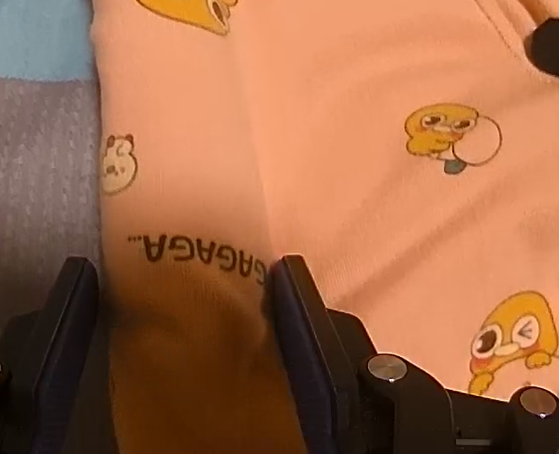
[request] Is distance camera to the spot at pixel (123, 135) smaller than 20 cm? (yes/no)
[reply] Yes
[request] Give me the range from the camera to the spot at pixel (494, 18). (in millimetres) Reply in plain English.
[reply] The estimated depth of the spot at pixel (494, 18) from the camera is 153 mm.
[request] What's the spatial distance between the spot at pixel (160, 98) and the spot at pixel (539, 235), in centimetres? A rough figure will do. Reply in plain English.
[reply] The spot at pixel (160, 98) and the spot at pixel (539, 235) sit about 11 cm from each other.
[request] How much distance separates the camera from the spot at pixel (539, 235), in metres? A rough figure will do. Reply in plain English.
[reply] The spot at pixel (539, 235) sits 0.13 m from the camera.
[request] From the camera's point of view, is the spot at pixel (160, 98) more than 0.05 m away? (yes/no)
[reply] Yes
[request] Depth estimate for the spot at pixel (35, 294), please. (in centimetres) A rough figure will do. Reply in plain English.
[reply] The camera is separated from the spot at pixel (35, 294) by 12 cm.
